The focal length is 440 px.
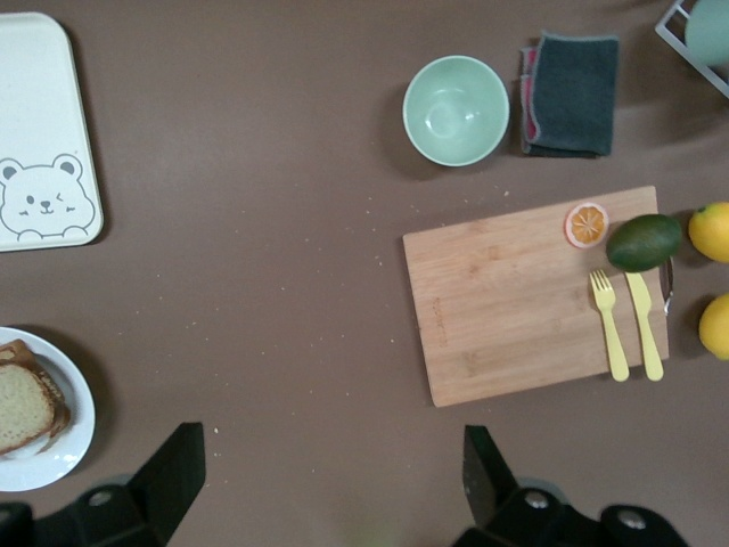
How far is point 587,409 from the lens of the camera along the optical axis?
2.028 ft

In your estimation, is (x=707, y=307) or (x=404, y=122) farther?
(x=707, y=307)

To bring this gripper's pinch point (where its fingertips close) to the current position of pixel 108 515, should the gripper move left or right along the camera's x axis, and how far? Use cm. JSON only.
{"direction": "left", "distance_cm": 4.8}

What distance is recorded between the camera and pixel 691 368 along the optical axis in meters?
0.613

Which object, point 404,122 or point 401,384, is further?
point 401,384

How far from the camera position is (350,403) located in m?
0.607

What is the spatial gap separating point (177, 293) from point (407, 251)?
1.001 ft

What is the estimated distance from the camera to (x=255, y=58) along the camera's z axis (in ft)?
1.747

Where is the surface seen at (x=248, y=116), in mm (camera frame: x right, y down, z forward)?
(-146, -196, 543)

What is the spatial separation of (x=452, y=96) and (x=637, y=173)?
264mm

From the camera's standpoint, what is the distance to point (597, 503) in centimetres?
64.3

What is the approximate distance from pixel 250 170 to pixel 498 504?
51.4 cm

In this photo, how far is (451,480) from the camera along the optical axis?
2.069ft

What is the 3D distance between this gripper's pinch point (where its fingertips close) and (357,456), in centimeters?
49.7

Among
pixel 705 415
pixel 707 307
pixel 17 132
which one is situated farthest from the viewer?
pixel 705 415

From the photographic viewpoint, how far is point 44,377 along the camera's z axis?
1.764ft

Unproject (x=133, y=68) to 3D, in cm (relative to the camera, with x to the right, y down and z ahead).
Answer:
(-28.3, -25.0, 52.9)

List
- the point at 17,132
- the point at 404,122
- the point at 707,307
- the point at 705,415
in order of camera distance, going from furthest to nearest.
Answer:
the point at 705,415 → the point at 707,307 → the point at 17,132 → the point at 404,122

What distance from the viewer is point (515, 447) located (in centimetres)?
62.5

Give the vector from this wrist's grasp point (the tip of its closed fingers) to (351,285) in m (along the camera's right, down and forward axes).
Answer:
(-0.010, -0.046, 0.417)

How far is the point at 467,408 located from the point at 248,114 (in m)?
0.484

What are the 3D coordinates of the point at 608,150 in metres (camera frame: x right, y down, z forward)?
(0.300, -0.154, 0.543)

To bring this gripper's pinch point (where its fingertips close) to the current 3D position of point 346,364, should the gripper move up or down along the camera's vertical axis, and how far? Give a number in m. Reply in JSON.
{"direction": "down", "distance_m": 0.060}

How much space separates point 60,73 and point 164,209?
194mm

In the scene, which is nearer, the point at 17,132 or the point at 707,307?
the point at 17,132

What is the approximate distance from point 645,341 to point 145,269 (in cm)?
67.0

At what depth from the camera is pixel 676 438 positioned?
630mm
